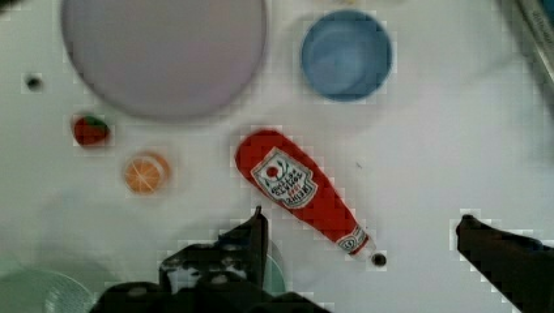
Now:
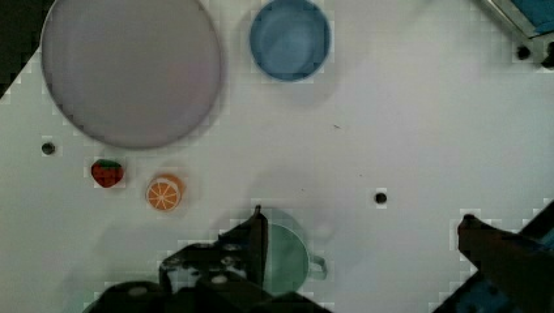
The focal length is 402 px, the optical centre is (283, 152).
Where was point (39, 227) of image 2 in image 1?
out of view
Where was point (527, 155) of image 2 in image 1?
[532, 210]
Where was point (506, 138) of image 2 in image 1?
[516, 183]
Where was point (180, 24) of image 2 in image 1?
out of view
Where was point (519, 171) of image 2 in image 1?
[517, 224]
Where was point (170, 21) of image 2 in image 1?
out of view
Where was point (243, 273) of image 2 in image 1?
on the gripper
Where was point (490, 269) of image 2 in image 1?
on the gripper
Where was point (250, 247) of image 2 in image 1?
on the gripper
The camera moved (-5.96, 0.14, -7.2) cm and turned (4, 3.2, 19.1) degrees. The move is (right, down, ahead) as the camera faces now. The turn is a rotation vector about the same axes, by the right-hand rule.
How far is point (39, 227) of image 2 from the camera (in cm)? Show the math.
Match in image 1: out of view, so can't triangulate
Depth by eye: about 55.4 cm
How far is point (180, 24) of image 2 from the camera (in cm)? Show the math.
Match in image 1: out of view, so can't triangulate
Depth by eye: about 52.4 cm
